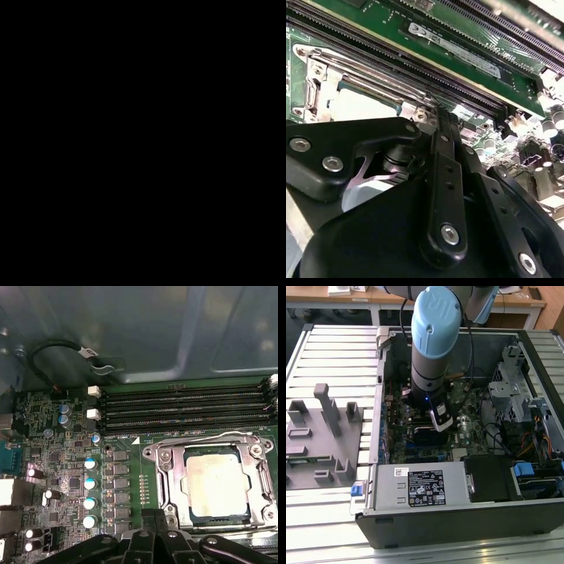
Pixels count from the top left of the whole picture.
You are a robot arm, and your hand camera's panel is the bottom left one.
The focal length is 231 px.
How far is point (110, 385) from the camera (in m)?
0.20
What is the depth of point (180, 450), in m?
0.17
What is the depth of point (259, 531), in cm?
15.8
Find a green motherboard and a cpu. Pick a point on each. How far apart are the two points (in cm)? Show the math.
Green motherboard: at (124, 478), depth ≈ 17.4 cm
Cpu: at (215, 485), depth ≈ 16.4 cm
Gap across the image ≈ 6.6 cm
Depth gap = 17.4 - 16.4 = 1.0 cm
Total distance = √(gap across the image² + depth gap²) = √(6.6² + 1.0²) = 6.7 cm
